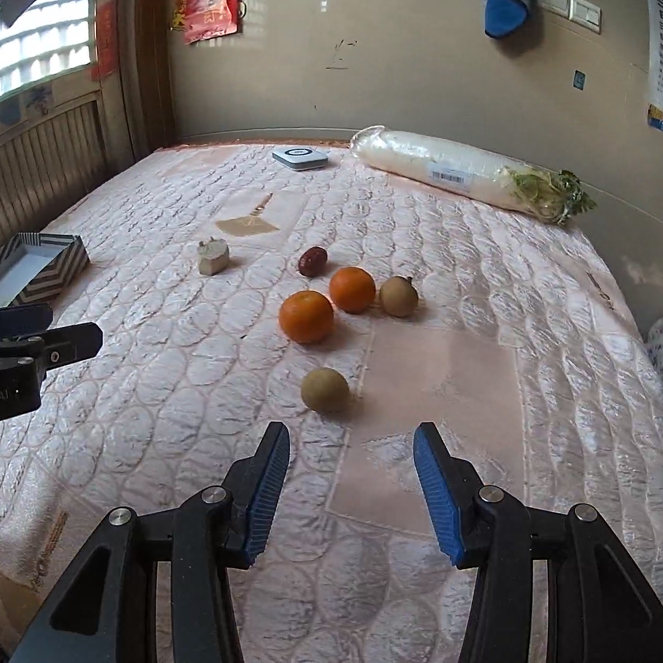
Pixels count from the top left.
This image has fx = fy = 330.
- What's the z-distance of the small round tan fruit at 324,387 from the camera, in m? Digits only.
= 0.17
